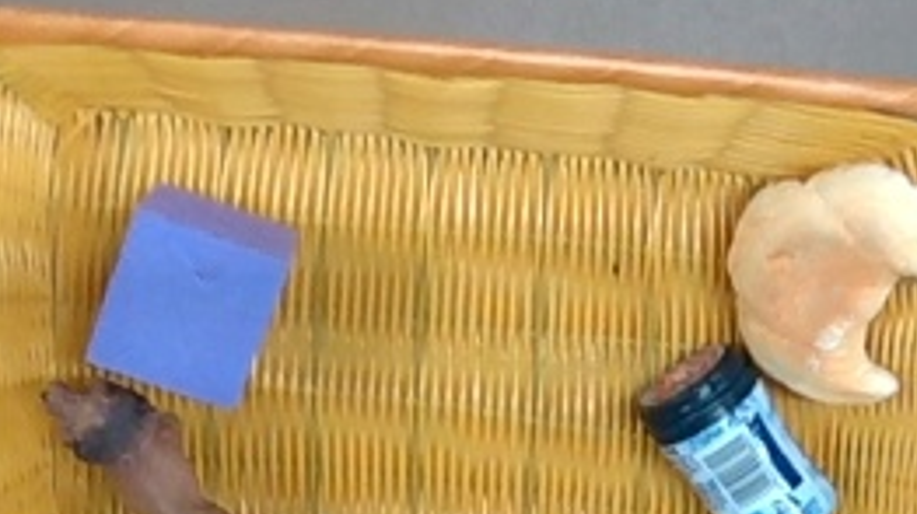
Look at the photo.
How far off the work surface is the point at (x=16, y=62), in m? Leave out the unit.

0.055

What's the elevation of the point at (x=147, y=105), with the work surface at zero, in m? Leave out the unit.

0.020

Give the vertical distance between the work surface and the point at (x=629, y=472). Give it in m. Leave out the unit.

0.000

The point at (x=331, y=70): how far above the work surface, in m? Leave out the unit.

0.062

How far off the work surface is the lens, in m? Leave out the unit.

0.559

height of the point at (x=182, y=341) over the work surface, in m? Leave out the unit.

0.065

